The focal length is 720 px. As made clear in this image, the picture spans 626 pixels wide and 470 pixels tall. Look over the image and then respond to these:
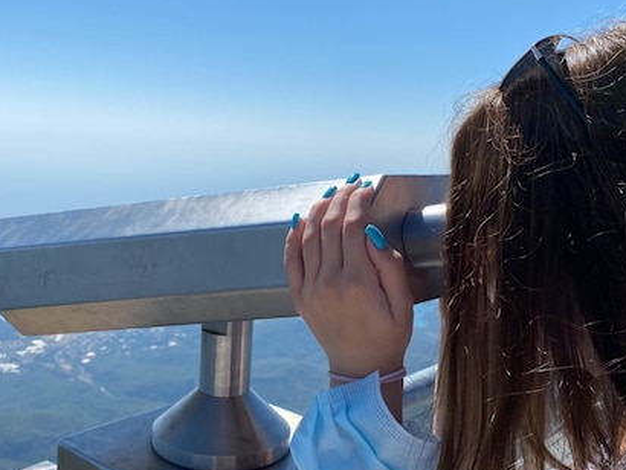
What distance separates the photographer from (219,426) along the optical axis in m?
0.84

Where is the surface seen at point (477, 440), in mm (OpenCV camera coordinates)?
(157, 196, 688)

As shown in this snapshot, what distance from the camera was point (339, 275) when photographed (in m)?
0.66

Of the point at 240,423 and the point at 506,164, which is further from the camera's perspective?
the point at 240,423

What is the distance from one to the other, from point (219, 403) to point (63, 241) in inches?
10.5

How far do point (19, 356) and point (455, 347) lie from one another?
26380mm

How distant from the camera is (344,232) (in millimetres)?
662

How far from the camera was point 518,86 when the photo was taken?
0.69 meters

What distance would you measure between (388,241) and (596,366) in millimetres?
215

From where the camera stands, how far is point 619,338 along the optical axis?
617 mm

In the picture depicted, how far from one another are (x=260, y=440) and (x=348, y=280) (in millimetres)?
286

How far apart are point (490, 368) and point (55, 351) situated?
2459 centimetres

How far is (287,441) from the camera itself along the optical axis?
0.87m

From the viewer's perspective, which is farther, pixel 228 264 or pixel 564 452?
pixel 564 452

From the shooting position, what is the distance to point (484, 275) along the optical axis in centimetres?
65

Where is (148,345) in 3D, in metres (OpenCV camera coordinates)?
(-3.52, 2.37, 15.27)

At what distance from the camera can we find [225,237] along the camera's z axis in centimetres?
68

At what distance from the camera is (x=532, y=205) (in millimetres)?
635

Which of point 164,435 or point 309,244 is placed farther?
point 164,435

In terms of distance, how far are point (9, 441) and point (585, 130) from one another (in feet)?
69.9

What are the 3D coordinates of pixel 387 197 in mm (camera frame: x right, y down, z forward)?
(70, -35, 686)
